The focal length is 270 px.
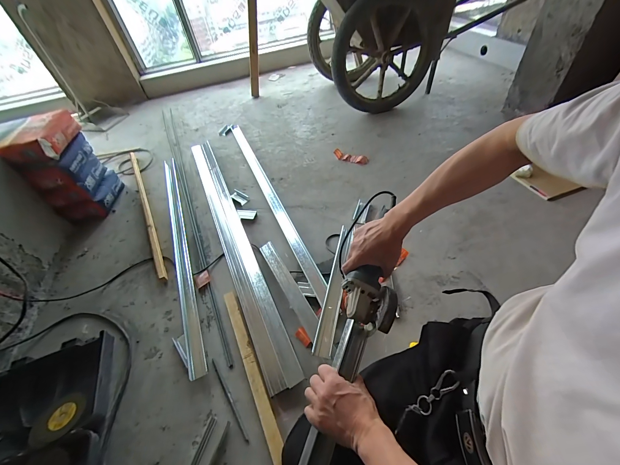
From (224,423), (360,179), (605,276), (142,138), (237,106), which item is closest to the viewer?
(605,276)

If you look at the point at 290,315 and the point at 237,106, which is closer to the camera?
the point at 290,315

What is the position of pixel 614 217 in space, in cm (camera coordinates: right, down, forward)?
(27.1, -1.3, 24.1)

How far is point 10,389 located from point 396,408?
974 millimetres

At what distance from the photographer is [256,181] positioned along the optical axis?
1266mm

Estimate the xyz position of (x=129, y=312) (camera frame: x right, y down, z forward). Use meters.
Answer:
(-0.592, 0.263, 0.888)

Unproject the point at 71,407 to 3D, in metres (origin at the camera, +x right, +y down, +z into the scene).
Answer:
(-0.588, 0.433, 0.669)

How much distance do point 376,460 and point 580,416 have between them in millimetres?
237

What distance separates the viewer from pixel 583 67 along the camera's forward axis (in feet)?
3.585

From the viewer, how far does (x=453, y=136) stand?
1.354 metres

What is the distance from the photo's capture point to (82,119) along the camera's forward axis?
1744mm

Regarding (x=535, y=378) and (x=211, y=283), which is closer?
(x=535, y=378)

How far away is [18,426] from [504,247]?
1459mm

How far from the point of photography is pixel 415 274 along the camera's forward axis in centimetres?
86.6

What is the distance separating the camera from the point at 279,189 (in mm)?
1231

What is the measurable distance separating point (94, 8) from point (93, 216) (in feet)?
4.422

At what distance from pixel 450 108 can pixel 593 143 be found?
146.9cm

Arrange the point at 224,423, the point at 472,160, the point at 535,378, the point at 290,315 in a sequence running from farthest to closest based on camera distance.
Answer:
1. the point at 290,315
2. the point at 224,423
3. the point at 472,160
4. the point at 535,378

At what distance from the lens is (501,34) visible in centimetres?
181.9

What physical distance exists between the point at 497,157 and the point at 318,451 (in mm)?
545

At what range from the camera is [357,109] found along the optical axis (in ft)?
5.124

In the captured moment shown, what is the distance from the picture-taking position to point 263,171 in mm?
1304

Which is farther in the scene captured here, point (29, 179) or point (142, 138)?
point (142, 138)
